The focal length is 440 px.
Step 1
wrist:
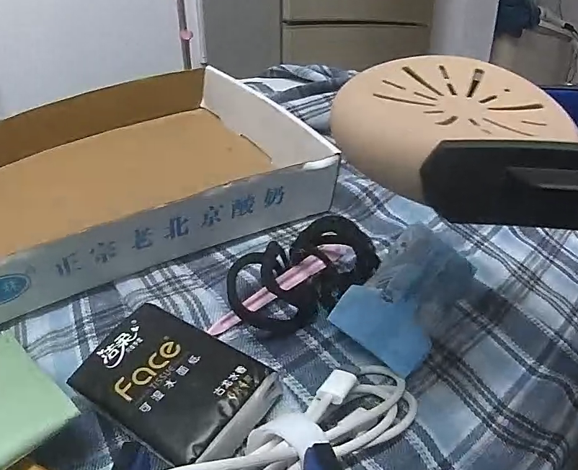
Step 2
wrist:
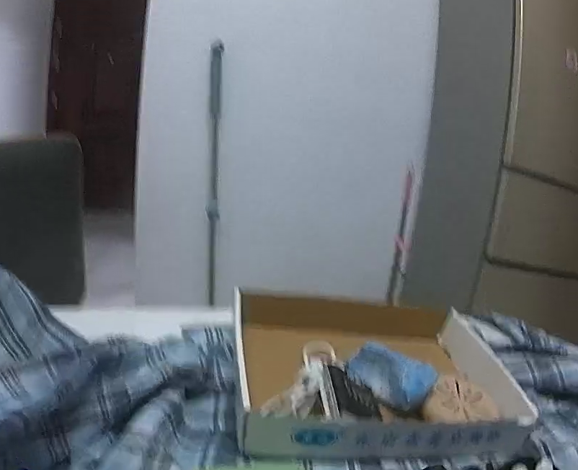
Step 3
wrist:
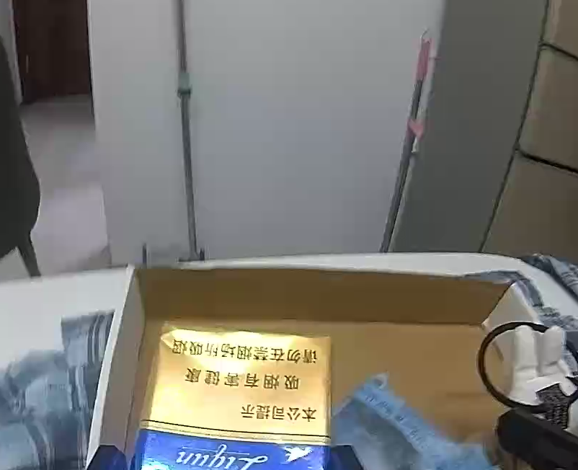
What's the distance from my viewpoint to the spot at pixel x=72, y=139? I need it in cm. 269.5 cm
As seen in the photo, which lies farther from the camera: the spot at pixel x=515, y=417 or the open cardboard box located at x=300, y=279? the open cardboard box located at x=300, y=279
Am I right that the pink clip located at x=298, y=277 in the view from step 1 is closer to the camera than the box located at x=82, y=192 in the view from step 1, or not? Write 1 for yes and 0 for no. 1
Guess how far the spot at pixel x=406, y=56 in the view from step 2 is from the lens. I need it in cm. 141.9 cm
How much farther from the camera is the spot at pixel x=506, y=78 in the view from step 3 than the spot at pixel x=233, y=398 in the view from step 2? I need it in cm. 55.9 cm
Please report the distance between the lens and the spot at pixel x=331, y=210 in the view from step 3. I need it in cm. 144.9 cm
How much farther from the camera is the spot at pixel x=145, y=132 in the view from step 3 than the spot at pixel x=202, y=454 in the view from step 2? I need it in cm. 94.0 cm
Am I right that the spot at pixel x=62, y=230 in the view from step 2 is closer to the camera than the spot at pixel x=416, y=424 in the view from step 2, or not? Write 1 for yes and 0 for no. 0
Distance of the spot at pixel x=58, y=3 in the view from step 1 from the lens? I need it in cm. 104.5 cm
